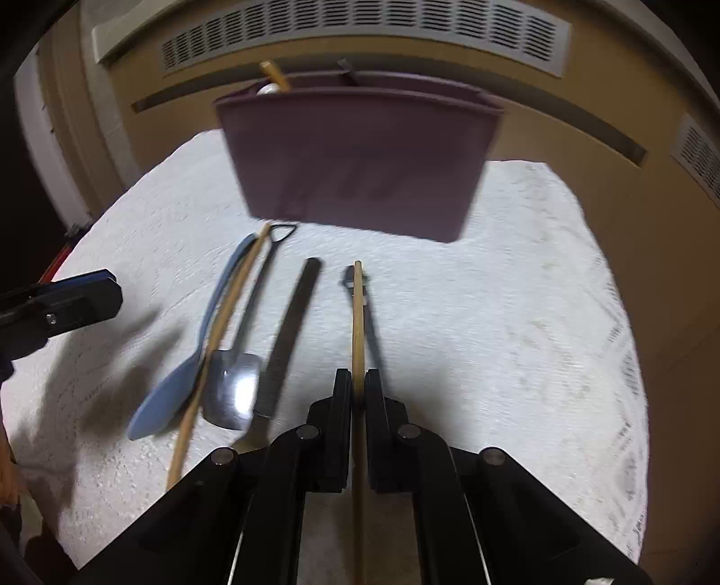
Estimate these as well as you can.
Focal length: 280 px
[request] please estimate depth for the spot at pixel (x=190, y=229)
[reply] 0.214 m
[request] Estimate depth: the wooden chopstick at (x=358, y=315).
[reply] 0.150 m
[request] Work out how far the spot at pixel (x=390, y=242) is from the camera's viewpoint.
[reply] 0.195 m
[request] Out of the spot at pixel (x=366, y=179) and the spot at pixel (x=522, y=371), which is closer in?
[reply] the spot at pixel (x=522, y=371)
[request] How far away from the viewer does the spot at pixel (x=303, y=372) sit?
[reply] 0.142 m
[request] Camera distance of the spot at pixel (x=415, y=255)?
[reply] 0.188 m
